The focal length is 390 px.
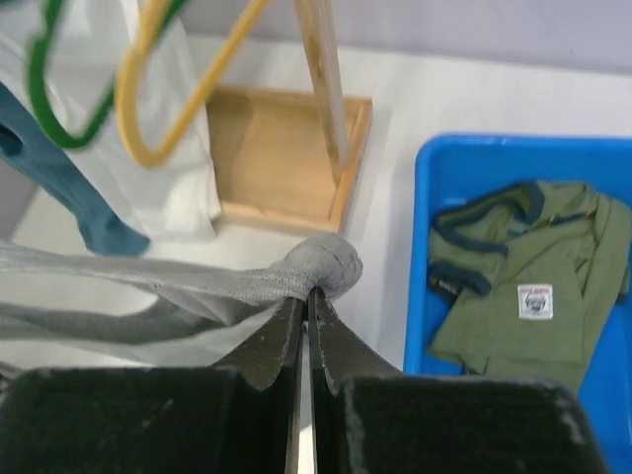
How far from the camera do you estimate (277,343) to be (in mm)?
90

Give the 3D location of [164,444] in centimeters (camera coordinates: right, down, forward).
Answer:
(-1.2, 1.6, 3.0)

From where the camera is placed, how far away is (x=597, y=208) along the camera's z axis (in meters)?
0.491

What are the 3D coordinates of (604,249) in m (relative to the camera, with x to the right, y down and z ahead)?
(0.366, 0.012, 0.484)

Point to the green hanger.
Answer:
(39, 98)

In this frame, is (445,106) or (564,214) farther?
(445,106)

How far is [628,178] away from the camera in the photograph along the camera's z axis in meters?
0.485

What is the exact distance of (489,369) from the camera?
1.569 feet

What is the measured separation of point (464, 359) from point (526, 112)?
419mm

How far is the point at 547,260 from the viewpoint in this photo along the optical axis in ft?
1.640

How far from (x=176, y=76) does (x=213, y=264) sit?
0.280 meters

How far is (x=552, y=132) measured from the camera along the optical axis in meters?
0.610

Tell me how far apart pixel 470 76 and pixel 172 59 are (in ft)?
1.613

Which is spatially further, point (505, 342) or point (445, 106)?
point (445, 106)

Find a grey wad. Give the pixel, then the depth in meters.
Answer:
(321, 265), 0.149 meters

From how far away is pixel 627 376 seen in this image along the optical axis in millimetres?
475

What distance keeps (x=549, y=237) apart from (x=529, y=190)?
0.068 m

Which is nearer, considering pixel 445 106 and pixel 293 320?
pixel 293 320

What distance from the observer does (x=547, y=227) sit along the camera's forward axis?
52.3 centimetres
